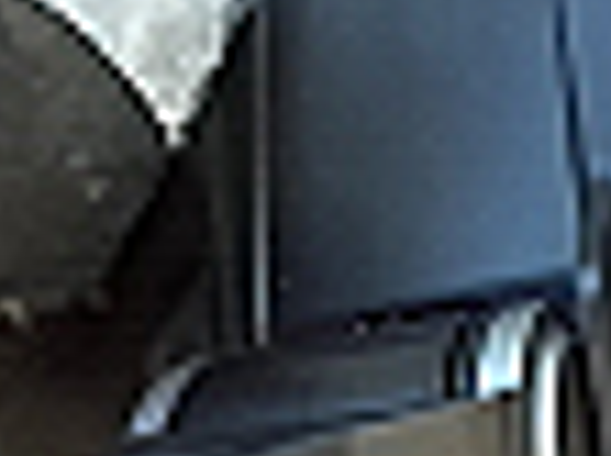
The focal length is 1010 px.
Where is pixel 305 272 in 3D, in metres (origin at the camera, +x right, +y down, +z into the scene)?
(0.001, 0.023, 0.529)

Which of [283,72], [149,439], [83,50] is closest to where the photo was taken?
[149,439]

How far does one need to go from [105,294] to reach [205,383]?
0.091 metres

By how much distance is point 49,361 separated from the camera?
466 mm

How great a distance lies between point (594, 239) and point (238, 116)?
0.229 m

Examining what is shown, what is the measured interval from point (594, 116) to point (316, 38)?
0.193 meters

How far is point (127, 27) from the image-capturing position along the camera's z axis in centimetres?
44.3

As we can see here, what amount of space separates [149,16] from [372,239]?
15.0 cm

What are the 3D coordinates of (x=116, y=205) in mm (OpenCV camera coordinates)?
(-78, -9, 450)

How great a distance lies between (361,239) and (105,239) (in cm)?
12.8

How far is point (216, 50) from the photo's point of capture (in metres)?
0.511

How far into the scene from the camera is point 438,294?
1.570ft

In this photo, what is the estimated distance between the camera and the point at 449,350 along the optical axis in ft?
1.200

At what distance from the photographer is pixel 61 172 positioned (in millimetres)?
421

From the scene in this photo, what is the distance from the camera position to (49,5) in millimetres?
406

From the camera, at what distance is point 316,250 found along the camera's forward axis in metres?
0.530

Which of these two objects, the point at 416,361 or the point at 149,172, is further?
the point at 149,172

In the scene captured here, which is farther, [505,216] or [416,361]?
[505,216]

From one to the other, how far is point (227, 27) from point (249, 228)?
0.104 m

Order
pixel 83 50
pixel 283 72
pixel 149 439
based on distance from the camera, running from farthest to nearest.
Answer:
1. pixel 283 72
2. pixel 83 50
3. pixel 149 439

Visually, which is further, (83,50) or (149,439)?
(83,50)

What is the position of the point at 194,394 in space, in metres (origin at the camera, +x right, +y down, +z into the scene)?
(-0.043, 0.068, 0.422)

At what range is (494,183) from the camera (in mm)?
477
